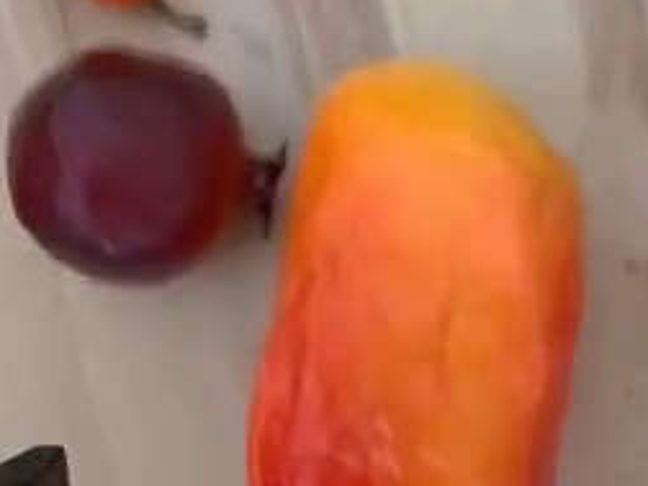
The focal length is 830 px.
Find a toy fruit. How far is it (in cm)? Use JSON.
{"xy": [415, 379], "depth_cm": 12.6}
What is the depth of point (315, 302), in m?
0.135
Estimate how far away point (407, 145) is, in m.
0.132
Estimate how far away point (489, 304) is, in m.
0.125
